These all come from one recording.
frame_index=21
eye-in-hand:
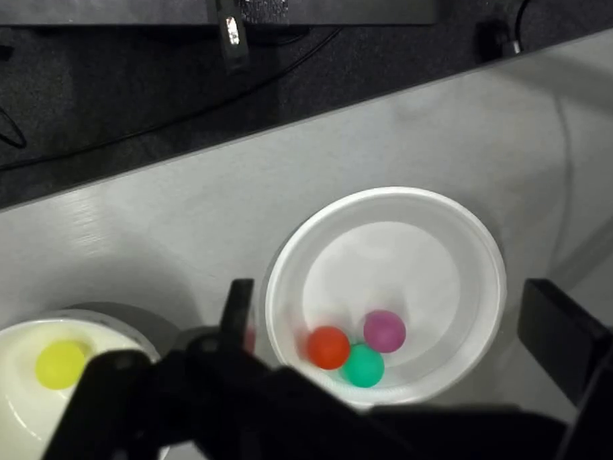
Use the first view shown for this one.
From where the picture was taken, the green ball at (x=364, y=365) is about 45 cm away.
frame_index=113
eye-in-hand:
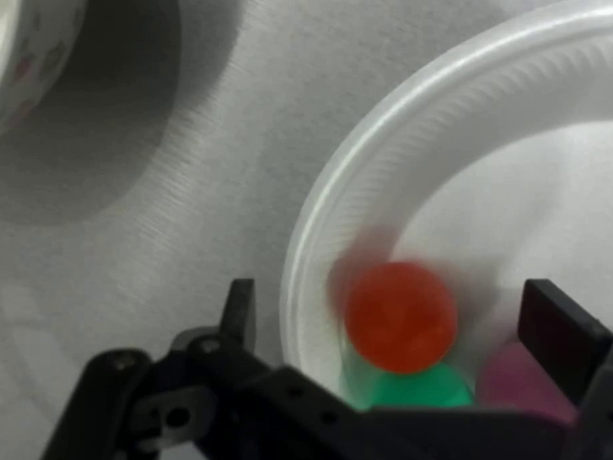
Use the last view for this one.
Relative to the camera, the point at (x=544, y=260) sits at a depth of 18 cm.
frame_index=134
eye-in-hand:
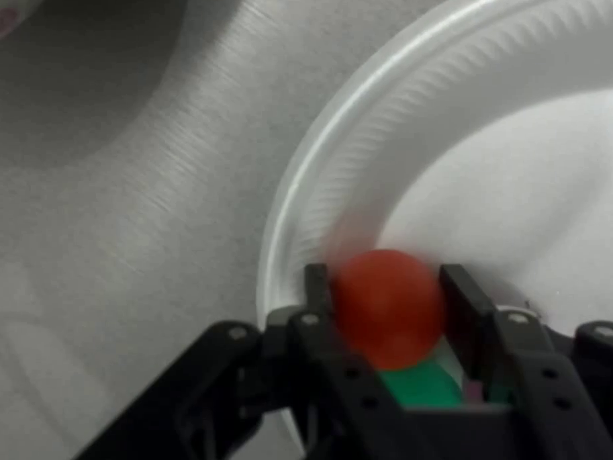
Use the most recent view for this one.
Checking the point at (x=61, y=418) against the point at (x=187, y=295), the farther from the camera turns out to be the point at (x=61, y=418).
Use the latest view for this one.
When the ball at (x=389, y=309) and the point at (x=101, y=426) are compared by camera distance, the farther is the point at (x=101, y=426).
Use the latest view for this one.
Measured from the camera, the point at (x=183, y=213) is 21 cm away.
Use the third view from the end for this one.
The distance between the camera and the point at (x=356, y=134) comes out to 43 cm.
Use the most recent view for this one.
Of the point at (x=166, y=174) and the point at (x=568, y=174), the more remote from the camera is the point at (x=166, y=174).
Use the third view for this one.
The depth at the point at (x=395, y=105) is 14 cm.
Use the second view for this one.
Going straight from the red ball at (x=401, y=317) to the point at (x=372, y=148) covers 6 cm.
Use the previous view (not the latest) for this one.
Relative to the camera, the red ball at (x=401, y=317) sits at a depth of 17 cm.
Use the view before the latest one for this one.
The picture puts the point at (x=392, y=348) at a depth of 17 cm.
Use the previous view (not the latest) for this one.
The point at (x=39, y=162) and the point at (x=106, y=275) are 6 cm apart.
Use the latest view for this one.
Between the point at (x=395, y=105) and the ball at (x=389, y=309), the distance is 6 cm.
